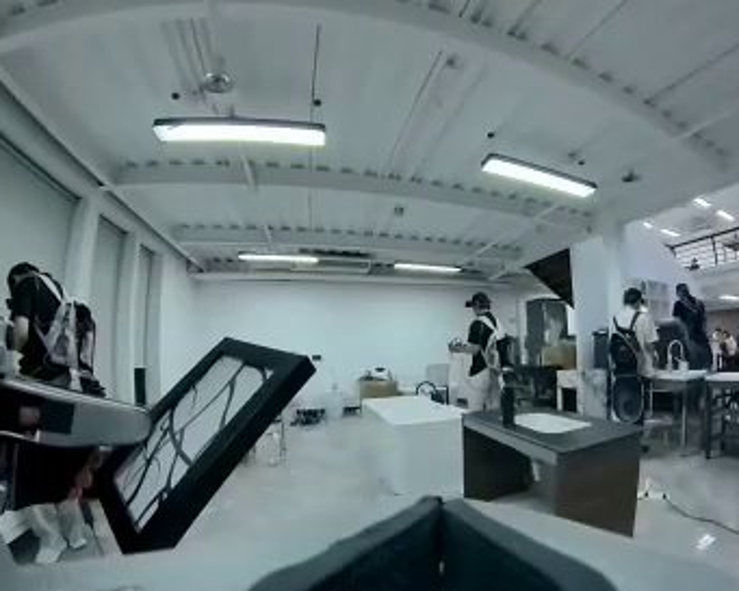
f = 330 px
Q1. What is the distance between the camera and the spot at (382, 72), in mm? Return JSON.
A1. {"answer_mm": 2033}

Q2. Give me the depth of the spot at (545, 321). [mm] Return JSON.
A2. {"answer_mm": 4854}

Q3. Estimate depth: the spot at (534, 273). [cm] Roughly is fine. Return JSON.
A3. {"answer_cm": 505}

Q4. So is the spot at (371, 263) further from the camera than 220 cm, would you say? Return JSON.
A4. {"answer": true}

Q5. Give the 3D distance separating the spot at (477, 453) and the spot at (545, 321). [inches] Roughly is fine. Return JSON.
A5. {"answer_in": 157}

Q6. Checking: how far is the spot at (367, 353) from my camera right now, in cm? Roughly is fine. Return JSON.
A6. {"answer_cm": 562}

